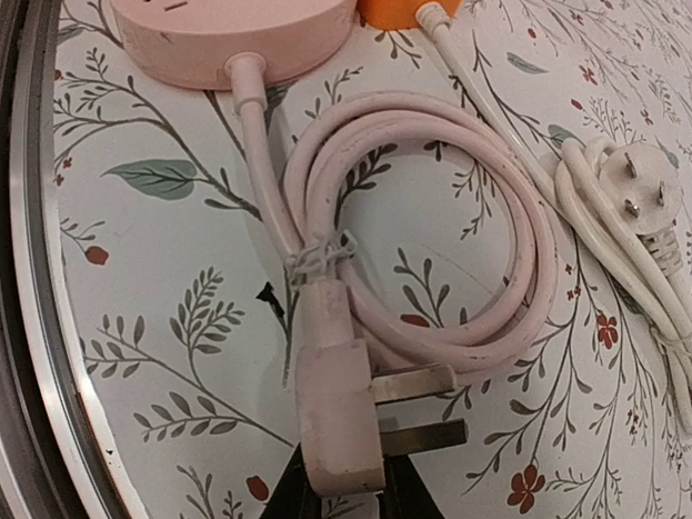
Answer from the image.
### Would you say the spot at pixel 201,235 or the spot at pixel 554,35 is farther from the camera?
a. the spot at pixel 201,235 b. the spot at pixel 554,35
b. the spot at pixel 554,35

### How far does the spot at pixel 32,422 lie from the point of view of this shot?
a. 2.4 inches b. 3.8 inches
b. 3.8 inches

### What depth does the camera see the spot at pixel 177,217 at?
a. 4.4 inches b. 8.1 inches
a. 4.4 inches

